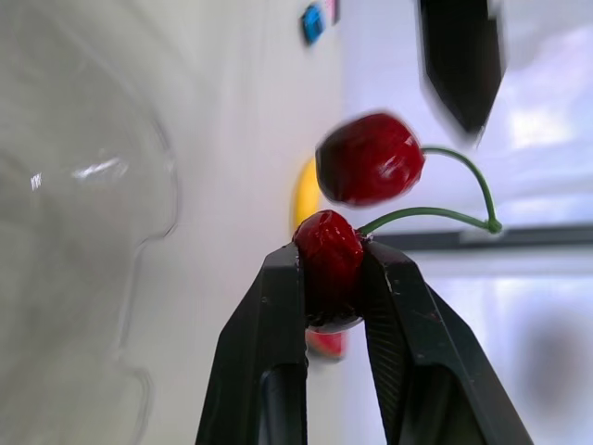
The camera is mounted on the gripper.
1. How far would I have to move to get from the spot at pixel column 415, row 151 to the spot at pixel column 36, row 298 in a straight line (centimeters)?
17.7 cm.
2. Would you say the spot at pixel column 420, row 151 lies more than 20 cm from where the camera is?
No.
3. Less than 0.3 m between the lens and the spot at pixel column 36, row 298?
Yes.
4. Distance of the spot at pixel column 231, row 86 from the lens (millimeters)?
353 mm.
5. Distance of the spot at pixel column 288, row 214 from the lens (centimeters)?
47.3 cm.
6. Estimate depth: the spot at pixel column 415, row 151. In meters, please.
0.100 m.
